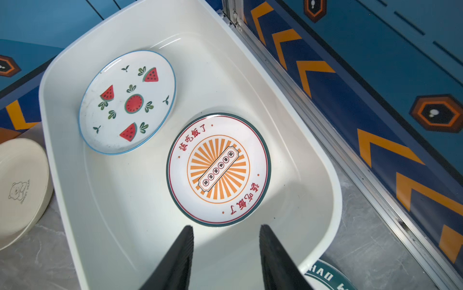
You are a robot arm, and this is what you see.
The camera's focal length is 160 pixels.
### Quick check: fingertips to the plate at x=129, y=96, along the approach axis, how far? Reply in plain English.
That'd be 26.4 cm.

### Sideways adjustment for the plate at x=129, y=96? Reply in plain English.
18.8 cm left, roughly.

### In the wrist-mounted camera's picture, how far above or below the tool's aim does the plate at x=129, y=96 appear? Reply in plain English.
1.6 cm up in the wrist view.

